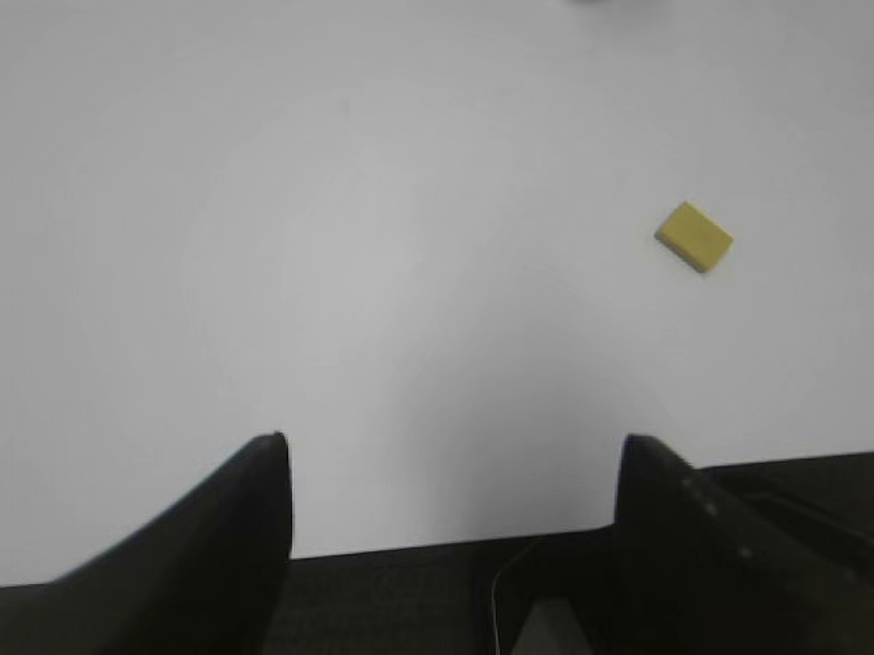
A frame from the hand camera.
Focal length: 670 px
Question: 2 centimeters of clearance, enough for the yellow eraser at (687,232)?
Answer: No

